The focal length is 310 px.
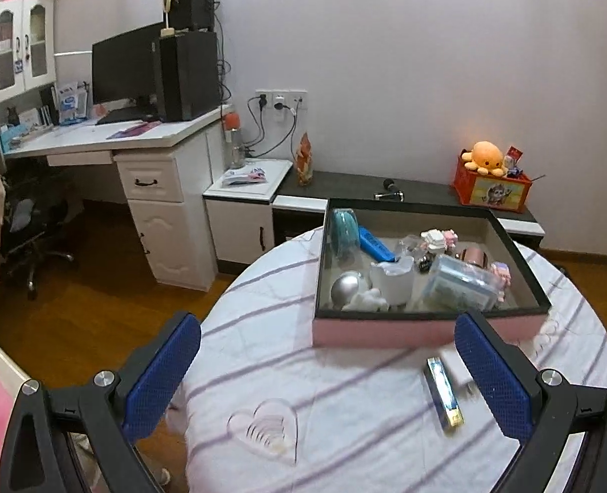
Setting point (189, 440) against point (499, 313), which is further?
point (499, 313)

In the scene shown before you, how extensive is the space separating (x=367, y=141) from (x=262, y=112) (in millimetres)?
513

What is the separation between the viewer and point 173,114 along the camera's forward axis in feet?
3.527

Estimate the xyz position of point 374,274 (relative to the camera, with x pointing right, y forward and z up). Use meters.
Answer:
(0.081, 0.344, -0.033)

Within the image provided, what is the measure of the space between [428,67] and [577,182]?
106.1cm

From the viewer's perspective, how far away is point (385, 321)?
0.290 metres

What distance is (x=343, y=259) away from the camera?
0.435 meters

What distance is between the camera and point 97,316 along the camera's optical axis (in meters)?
1.194

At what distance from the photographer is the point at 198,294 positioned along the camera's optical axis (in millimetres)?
1352

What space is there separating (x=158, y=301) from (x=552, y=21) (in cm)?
225.4

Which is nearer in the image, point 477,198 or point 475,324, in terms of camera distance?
point 475,324

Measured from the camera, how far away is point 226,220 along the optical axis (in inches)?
49.91

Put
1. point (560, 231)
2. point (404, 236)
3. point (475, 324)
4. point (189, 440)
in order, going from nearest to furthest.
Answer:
point (475, 324), point (189, 440), point (404, 236), point (560, 231)

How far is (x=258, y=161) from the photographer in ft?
4.693

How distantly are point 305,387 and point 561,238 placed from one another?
1878 mm

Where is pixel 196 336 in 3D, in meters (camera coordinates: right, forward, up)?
(-0.040, 0.105, -0.034)

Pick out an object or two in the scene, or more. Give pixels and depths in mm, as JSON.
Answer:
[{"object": "box", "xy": [427, 329], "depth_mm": 292}]

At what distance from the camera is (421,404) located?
0.257 meters
